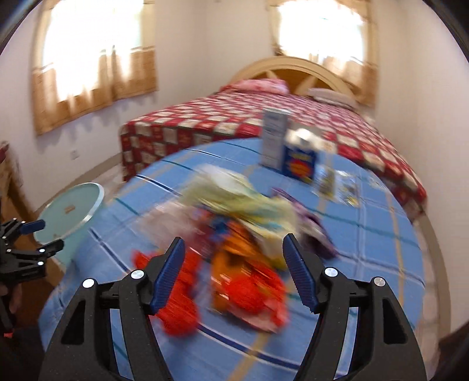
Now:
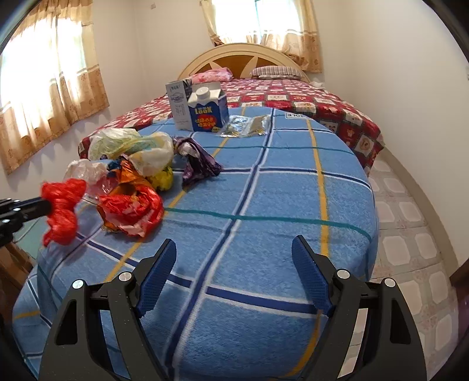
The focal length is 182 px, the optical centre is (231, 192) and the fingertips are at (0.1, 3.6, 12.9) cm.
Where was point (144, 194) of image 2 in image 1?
[267, 278]
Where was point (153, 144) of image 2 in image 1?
[281, 215]
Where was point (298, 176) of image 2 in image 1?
[389, 276]
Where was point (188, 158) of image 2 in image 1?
[308, 237]
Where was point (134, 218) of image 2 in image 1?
[263, 310]
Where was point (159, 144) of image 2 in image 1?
[287, 217]
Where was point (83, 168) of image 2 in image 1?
[174, 218]
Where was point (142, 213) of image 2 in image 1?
[273, 307]
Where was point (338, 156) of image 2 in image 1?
[412, 251]
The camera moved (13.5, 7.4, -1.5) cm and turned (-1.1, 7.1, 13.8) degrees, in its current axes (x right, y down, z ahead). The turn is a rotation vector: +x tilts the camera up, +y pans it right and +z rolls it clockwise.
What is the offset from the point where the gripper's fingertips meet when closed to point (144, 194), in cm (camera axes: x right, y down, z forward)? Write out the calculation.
Match in image 1: (267, 278)
Lens distortion: too large to triangulate
Estimated depth ≈ 19.2 cm
Right of the camera ≈ -10.0 cm
Down from the camera ≈ 0.2 cm
From the fingertips = (right, down, depth) - fingertips = (-10.0, 0.2, 19.2) - (0.1, 3.6, 12.9) = (-10.1, -3.4, 6.3) cm
Between the fingers? no
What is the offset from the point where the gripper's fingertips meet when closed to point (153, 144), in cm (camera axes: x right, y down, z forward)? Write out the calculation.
Match in image 1: (281, 215)
Lens distortion: too large to triangulate
Estimated depth ≈ 21.6 cm
Right of the camera ≈ -10.3 cm
Down from the camera ≈ -6.2 cm
From the fingertips = (right, down, depth) - fingertips = (-10.3, -6.2, 21.6) - (0.1, 3.6, 12.9) = (-10.4, -9.8, 8.7) cm
Between the fingers? no
